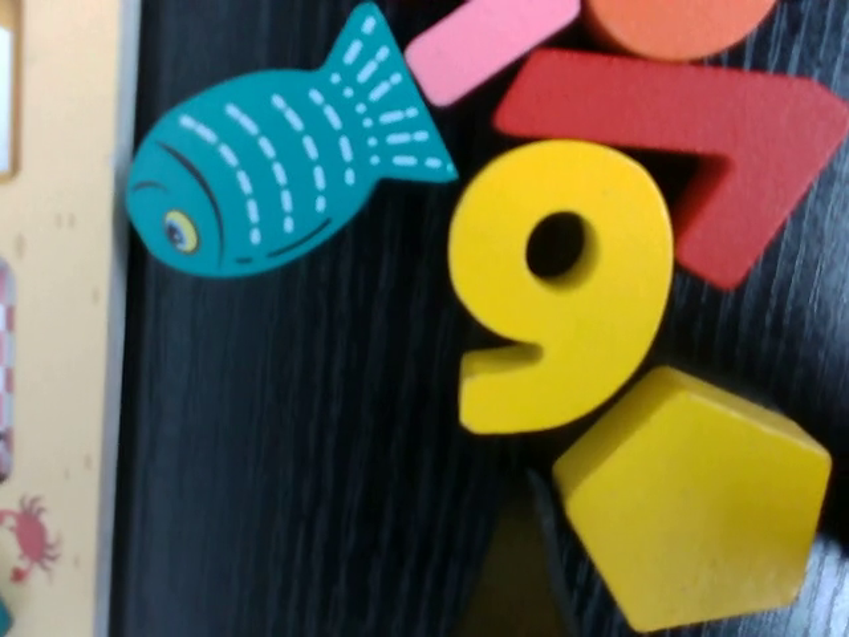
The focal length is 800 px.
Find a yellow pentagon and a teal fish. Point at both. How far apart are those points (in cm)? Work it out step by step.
Yellow pentagon: at (690, 512), depth ≈ 10.7 cm
Teal fish: at (264, 173), depth ≈ 9.8 cm
Offset in the image plane ≈ 6.9 cm
Depth offset = 10.7 − 9.8 = 0.9 cm
Straight-line distance = √(offset in the image plane² + depth offset²) = √(6.9² + 0.9²) = 7.0 cm
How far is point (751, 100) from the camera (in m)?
0.094
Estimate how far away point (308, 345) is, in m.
0.115
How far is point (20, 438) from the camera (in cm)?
11.4
